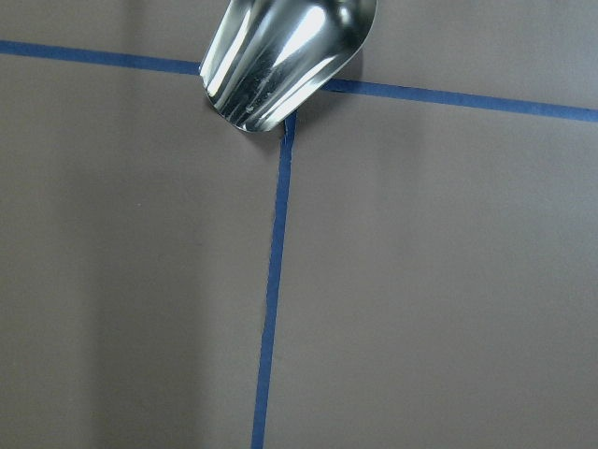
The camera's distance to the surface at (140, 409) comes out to 14.0 in.
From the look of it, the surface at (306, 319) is 14.1 in from the camera.
